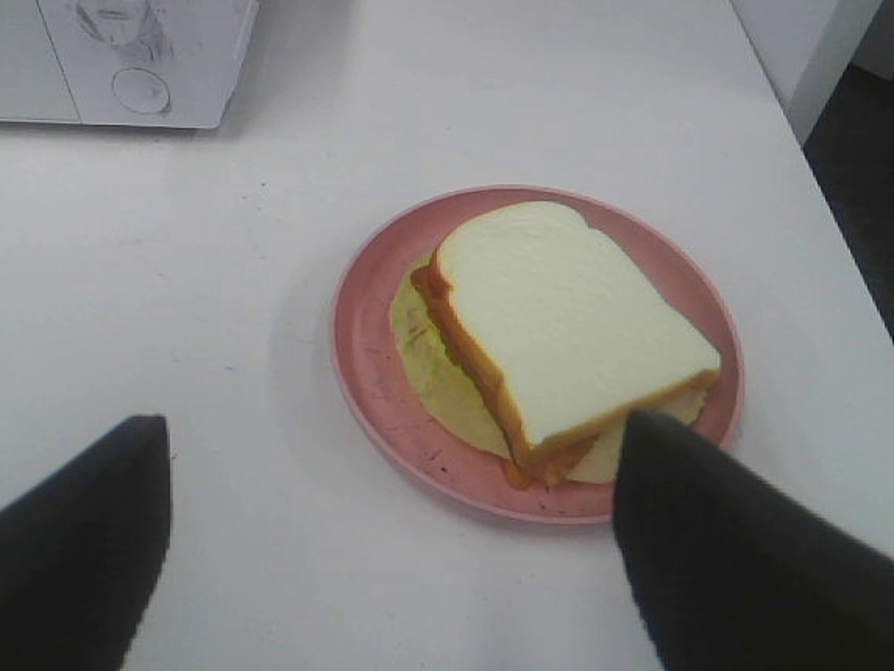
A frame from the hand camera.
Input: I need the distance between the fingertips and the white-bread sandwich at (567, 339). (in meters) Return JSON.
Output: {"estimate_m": 0.261}
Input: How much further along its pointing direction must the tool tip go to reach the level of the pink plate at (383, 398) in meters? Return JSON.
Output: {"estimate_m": 0.245}
